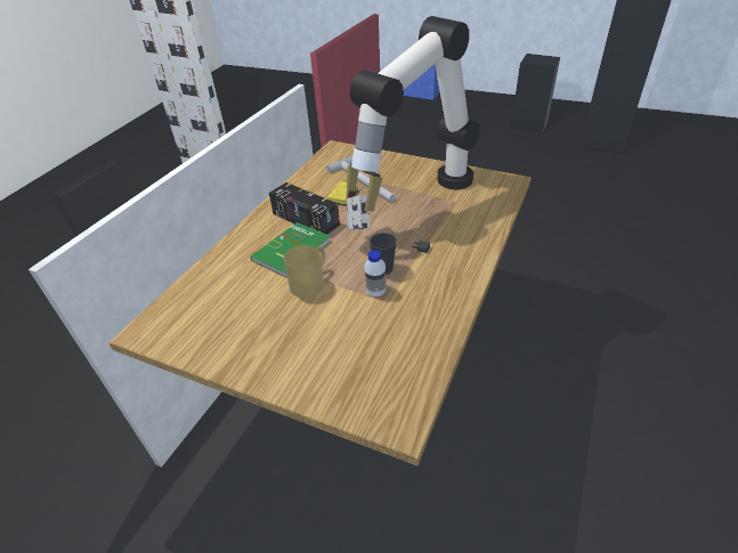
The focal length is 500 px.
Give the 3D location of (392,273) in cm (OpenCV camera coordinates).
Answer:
(6.3, -1.0, 129.4)

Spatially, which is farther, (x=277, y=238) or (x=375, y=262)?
(x=277, y=238)

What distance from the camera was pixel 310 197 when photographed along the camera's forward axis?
143.9 cm

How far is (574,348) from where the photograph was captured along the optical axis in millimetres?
1860

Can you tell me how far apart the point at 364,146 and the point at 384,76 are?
16.6 centimetres

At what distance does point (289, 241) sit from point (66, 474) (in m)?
1.029

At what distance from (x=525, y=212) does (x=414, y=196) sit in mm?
1182

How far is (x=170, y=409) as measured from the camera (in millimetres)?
1562

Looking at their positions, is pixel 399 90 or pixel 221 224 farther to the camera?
pixel 221 224

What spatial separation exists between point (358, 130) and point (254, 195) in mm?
587

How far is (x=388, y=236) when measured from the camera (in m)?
1.271

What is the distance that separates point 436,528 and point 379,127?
1.102 meters

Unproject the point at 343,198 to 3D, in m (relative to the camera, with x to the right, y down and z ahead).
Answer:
(-0.075, -0.237, 1.523)

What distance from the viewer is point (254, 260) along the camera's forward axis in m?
1.348

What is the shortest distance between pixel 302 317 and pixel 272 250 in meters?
0.261

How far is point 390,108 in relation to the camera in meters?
1.197

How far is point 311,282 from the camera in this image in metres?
1.214

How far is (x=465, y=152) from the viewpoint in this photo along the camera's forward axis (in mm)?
1528

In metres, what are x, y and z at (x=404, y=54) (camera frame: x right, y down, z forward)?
(0.086, -0.541, 1.212)

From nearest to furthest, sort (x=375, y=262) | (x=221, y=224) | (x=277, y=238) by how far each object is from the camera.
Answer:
1. (x=375, y=262)
2. (x=277, y=238)
3. (x=221, y=224)

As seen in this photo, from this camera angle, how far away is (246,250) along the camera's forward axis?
4.572ft

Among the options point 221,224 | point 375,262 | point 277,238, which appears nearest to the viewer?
point 375,262
